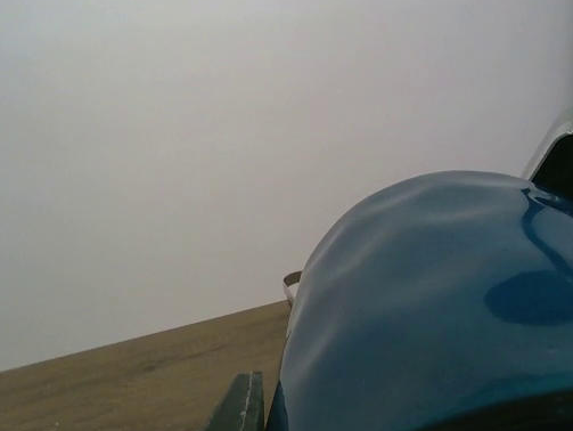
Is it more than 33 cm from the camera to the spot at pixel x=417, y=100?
Yes
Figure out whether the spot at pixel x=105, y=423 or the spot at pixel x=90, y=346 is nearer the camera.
The spot at pixel x=105, y=423
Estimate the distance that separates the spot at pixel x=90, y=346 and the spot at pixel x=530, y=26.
80.8 cm
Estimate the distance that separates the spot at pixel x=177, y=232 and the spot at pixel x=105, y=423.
25.6 cm
